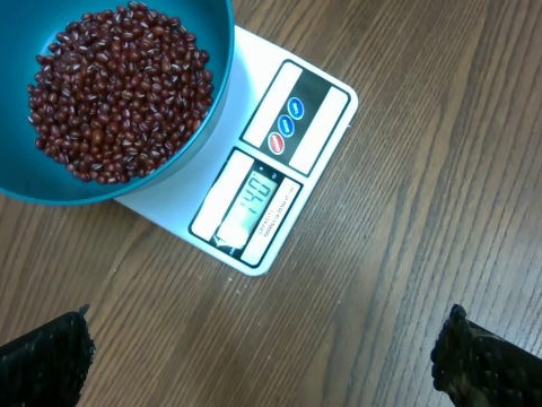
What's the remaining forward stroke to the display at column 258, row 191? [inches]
I'd say 6 in.
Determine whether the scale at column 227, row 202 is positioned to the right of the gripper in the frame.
Nope.
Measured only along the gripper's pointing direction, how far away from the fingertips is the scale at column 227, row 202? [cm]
That'd be 16 cm.
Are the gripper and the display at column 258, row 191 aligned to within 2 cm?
Nope.
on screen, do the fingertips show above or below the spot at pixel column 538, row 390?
The fingertips appear above the spot at pixel column 538, row 390 in the camera image.
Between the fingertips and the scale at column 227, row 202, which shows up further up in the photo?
In the photo, the scale at column 227, row 202 appears further up.
